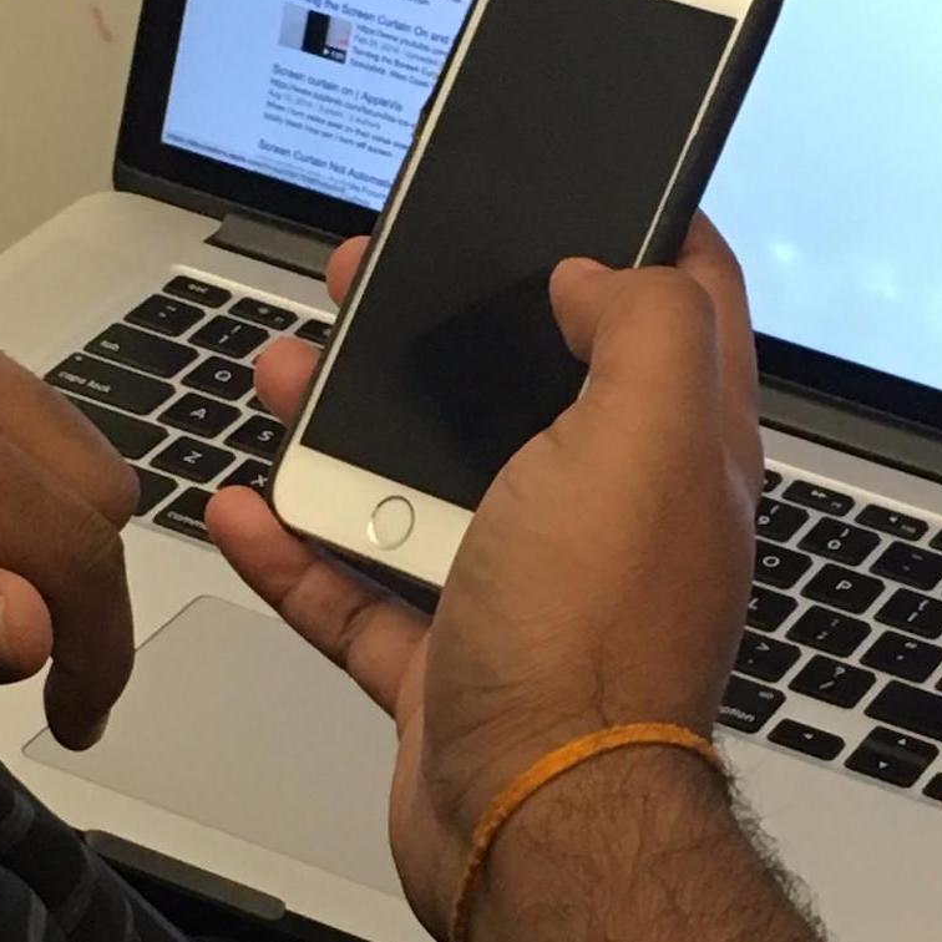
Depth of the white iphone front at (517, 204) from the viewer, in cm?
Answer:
63.2 centimeters
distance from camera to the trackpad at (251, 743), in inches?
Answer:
26.5 inches
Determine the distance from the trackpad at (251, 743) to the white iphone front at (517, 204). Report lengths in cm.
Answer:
13.0 centimeters
